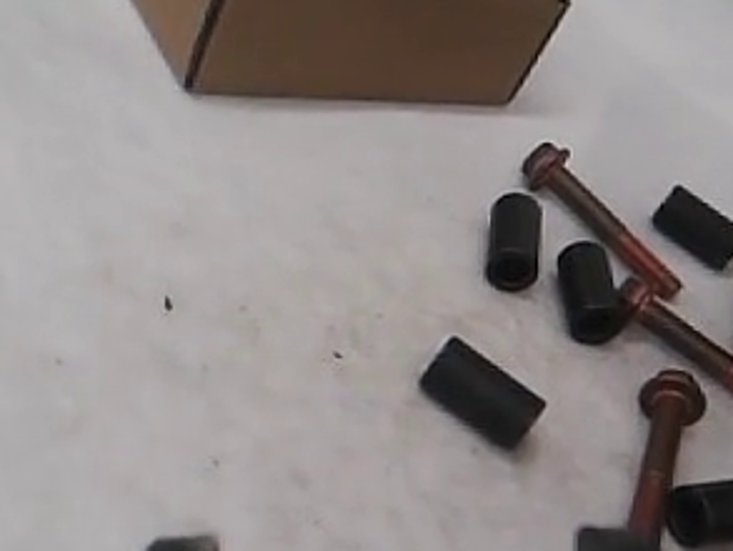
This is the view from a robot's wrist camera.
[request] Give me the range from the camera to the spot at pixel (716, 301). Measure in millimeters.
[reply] Roughly 453 millimeters from the viewpoint.
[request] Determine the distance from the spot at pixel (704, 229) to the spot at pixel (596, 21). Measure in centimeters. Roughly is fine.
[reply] Around 17 centimeters.
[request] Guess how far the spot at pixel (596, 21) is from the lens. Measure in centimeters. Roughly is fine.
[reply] Depth: 59 centimeters.
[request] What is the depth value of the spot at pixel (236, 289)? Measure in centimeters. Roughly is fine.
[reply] It's roughly 35 centimeters from the lens.
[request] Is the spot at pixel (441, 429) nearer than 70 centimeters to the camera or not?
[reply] yep
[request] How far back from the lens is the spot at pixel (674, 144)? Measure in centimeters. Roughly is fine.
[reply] The camera is 53 centimeters from the spot at pixel (674, 144).
